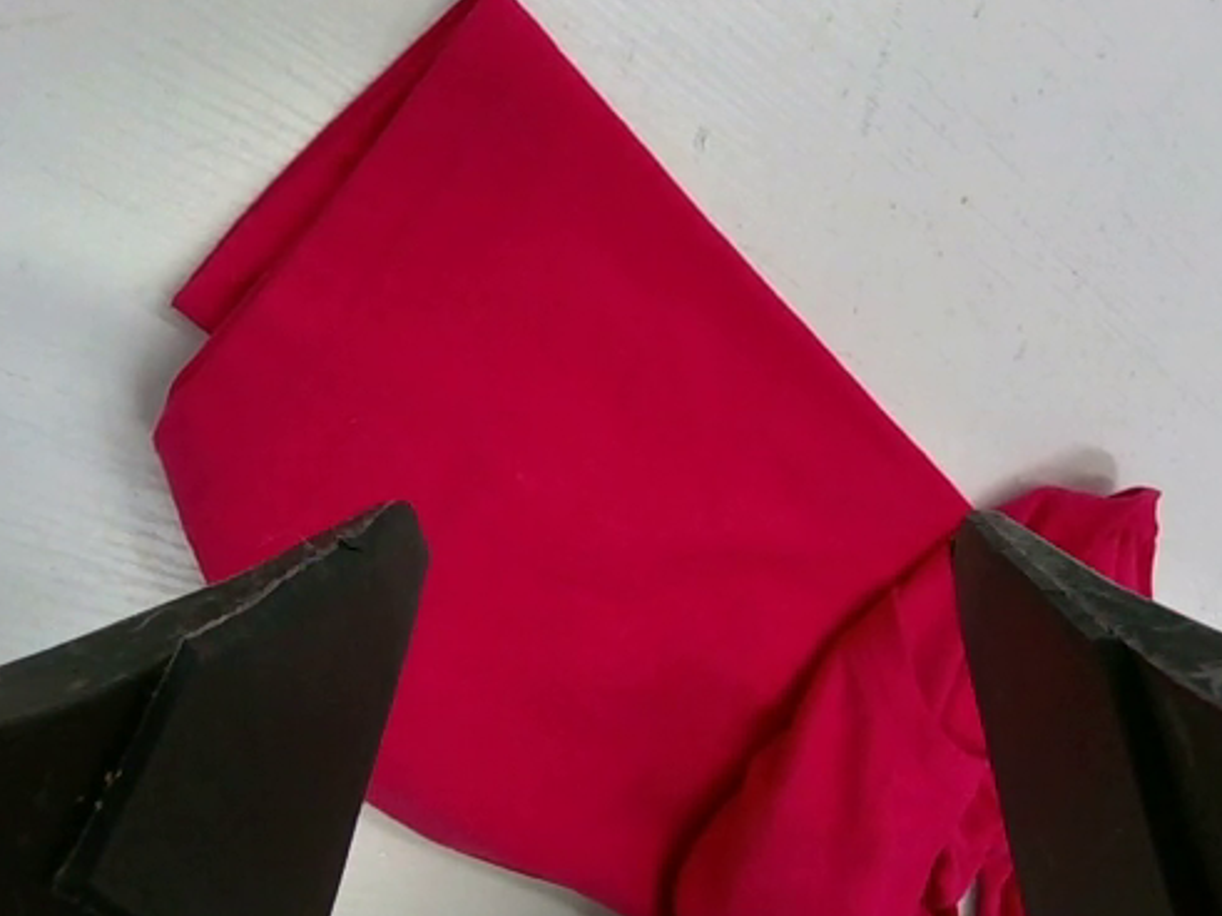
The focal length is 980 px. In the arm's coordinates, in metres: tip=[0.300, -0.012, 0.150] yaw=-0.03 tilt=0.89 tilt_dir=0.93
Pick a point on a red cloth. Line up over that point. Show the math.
Red cloth: pixel (474, 312)
Spot straight below the gripper: (410, 404)
Error right in the image: about 0.017 m
Error up in the image: about 0.024 m
Image right, in the arm's axes = (cos(yaw), sin(yaw)) = (cos(-0.03), sin(-0.03)) = (1.000, -0.030)
Image up, in the arm's axes = (-sin(yaw), cos(yaw)) = (0.030, 1.000)
Move = error right * image right + error up * image up = 0.017 * (1.000, -0.030) + 0.024 * (0.030, 1.000) = (0.018, 0.023) m
Goal = tip + move = (0.300, -0.012) + (0.018, 0.023) = (0.318, 0.011) m
Length of the move = sqrt(0.018^2 + 0.023^2) = 0.029 m
Lined up before the move (within 0.02 m)? 0.029 >= 0.02, so no
